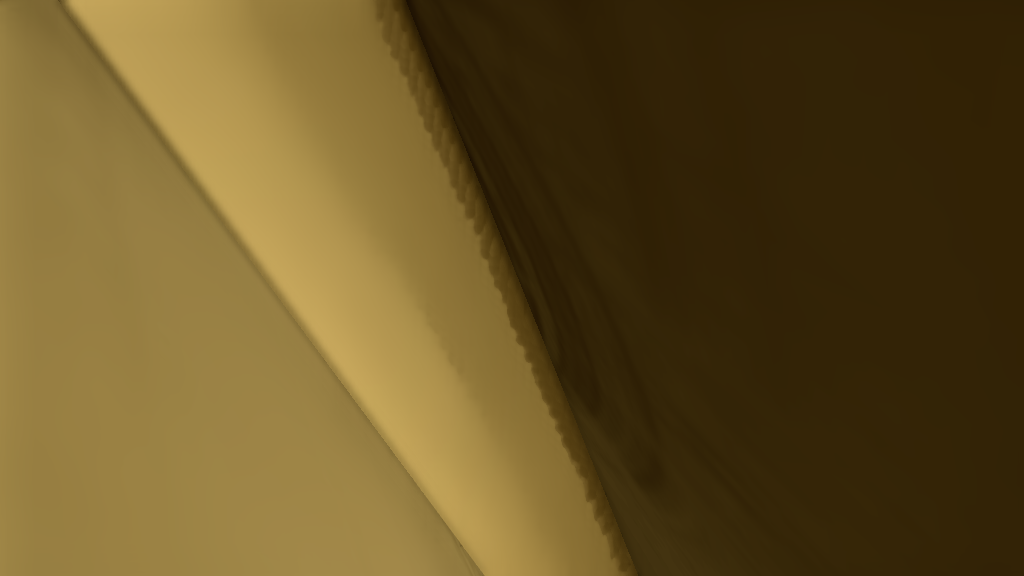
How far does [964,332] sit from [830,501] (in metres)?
0.113

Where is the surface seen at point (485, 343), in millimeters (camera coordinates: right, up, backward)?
(-22, -46, -557)

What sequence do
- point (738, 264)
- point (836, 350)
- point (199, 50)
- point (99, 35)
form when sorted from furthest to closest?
point (199, 50)
point (99, 35)
point (738, 264)
point (836, 350)

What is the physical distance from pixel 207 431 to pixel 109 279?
0.178 ft

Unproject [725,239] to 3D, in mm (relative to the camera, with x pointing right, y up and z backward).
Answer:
(61, 14, -191)

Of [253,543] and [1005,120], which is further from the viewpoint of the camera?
[253,543]

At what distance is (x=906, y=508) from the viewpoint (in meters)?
0.177

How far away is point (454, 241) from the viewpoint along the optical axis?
49.2 centimetres

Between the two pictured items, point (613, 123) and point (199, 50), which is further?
point (199, 50)

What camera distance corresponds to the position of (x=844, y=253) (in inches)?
5.72

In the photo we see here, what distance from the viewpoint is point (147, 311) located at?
21.4 cm

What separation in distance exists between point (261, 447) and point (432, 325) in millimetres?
278

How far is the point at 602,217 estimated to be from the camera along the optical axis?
27.6 centimetres

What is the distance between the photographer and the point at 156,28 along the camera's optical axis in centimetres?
34.6

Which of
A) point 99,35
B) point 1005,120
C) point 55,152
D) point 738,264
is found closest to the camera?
point 1005,120

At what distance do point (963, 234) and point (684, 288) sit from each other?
4.88 inches

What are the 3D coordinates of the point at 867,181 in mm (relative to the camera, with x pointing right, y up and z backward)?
(68, 20, -128)

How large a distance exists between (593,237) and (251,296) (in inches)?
7.84

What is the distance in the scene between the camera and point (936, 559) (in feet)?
0.580

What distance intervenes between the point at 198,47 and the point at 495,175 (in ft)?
0.585

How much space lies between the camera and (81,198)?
0.213m

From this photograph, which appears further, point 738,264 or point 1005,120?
point 738,264

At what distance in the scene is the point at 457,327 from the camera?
535 millimetres
